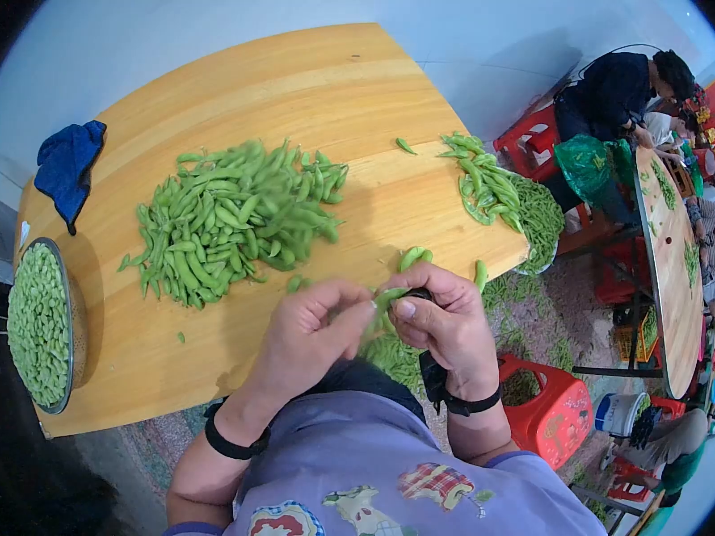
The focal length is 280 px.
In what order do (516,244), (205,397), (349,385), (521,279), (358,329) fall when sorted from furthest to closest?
(521,279) > (349,385) > (516,244) > (205,397) > (358,329)

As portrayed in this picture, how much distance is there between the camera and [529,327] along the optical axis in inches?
43.70

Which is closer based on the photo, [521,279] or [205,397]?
[205,397]

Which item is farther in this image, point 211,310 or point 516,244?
point 516,244

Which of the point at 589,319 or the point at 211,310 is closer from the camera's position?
the point at 211,310

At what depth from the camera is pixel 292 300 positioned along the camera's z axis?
0.661ft

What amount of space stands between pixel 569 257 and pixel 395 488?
1590 mm

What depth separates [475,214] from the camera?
35.1 cm

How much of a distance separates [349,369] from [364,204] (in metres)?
0.280

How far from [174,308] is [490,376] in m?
0.350

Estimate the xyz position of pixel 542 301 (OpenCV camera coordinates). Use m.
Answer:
(0.930, 0.168, 1.149)

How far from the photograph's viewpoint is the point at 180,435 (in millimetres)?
200

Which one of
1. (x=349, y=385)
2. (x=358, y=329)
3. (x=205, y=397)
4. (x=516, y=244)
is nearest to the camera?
(x=358, y=329)

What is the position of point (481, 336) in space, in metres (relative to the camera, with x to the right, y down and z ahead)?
(0.098, 0.055, 0.198)

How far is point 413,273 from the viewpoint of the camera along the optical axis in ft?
0.698

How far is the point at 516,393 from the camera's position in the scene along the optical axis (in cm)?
99.9

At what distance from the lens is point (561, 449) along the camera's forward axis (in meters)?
0.561

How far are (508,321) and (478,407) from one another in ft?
3.363

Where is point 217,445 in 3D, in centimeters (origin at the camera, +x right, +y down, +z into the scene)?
(-12.9, 16.0, 18.6)

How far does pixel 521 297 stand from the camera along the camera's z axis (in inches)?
44.74

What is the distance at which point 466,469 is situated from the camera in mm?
206

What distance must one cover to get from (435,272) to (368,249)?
127 millimetres

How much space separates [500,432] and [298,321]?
28.9cm
